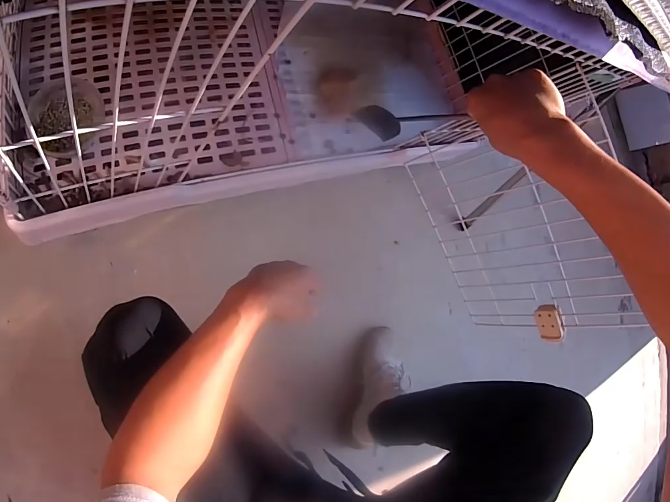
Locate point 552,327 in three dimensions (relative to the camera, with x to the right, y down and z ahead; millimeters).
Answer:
(401, 144, 675)

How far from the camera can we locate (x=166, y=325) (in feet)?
1.353

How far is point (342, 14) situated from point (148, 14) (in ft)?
1.388

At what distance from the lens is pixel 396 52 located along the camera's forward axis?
0.876 m

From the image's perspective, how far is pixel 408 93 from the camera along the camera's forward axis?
0.878m

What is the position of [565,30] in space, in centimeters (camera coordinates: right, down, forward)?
(14.0, -13.6, 19.6)

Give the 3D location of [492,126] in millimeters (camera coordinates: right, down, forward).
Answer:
(142, -113, 341)

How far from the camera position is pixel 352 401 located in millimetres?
858

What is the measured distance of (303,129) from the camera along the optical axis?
738mm

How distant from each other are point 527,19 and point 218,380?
0.374 m

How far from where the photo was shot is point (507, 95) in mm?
326

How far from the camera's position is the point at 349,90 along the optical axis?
0.791m

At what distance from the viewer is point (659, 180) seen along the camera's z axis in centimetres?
221.2

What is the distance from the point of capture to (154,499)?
0.250m
